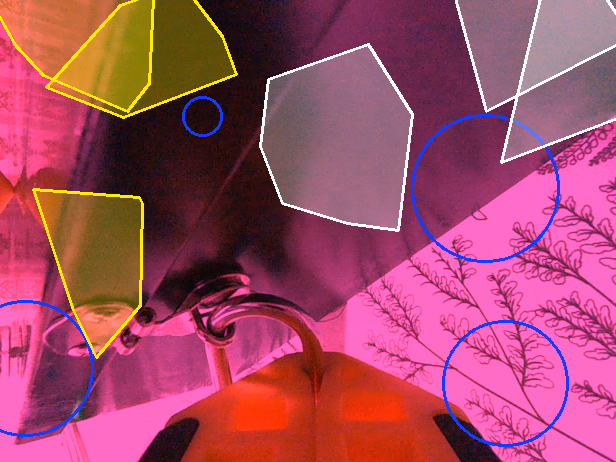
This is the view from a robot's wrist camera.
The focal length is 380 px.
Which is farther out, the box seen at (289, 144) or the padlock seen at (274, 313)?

the padlock

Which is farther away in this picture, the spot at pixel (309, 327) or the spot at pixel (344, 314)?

the spot at pixel (344, 314)

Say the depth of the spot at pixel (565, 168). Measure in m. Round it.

around 0.08 m

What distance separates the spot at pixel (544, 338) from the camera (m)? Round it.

around 0.08 m

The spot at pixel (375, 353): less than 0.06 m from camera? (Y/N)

N

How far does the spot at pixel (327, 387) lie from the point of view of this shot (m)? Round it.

around 0.07 m

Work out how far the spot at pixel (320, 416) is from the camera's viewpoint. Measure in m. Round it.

around 0.06 m

